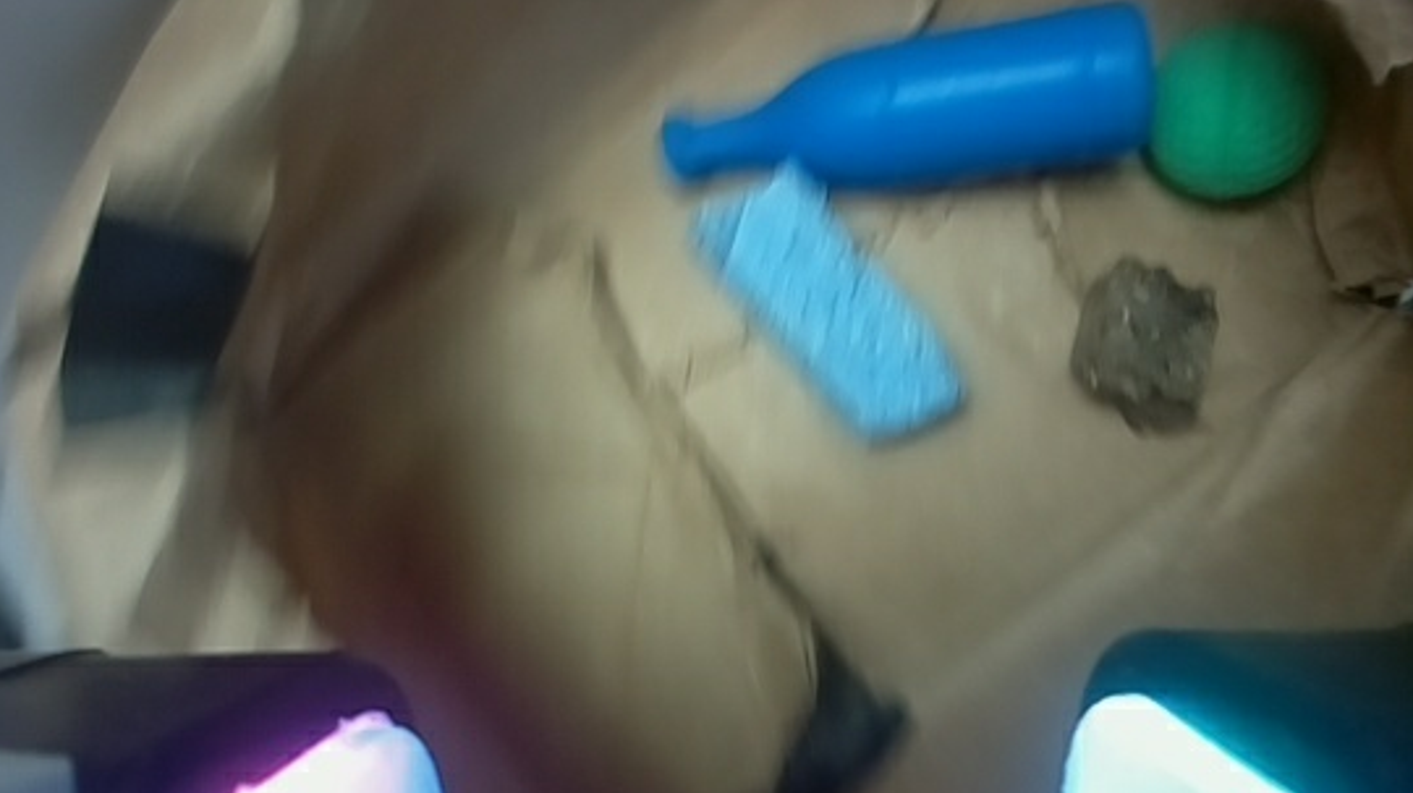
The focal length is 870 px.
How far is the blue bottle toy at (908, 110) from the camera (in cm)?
19.3
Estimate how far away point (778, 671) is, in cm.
21.2
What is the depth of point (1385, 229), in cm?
18.5
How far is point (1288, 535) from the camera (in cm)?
18.8
